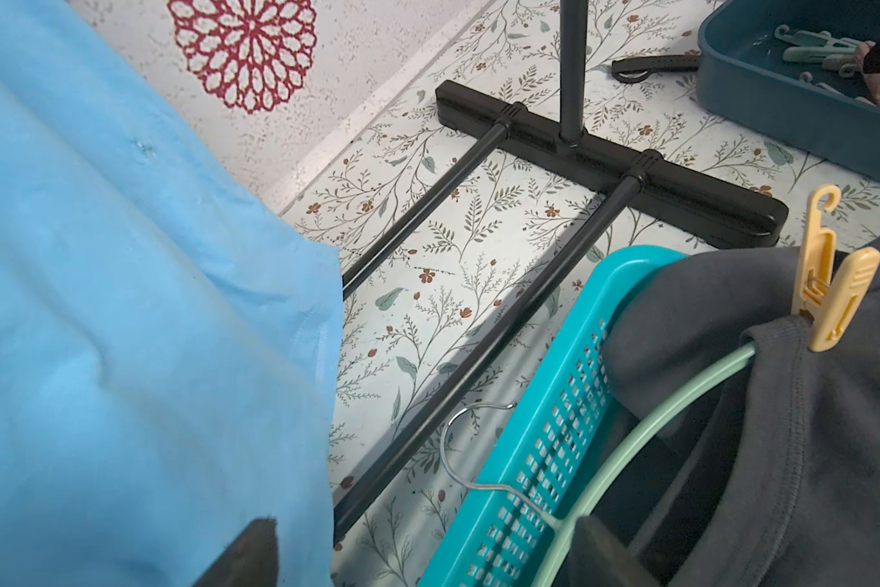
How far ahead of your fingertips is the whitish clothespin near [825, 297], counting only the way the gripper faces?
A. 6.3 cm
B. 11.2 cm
B
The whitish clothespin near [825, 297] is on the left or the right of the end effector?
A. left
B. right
B
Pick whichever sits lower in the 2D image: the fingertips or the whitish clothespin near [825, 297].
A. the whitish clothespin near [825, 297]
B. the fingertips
B
